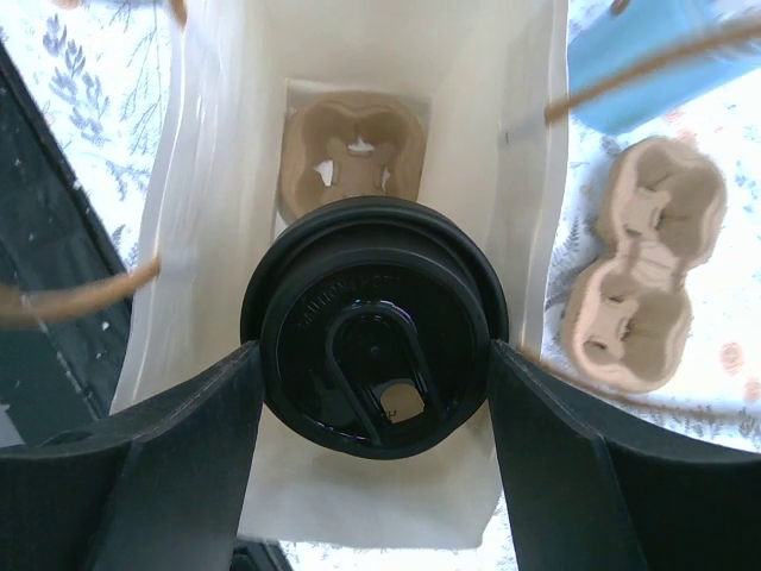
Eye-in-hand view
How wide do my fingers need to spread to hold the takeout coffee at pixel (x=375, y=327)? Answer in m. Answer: about 0.077 m
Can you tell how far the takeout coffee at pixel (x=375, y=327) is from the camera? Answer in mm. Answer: about 142 mm
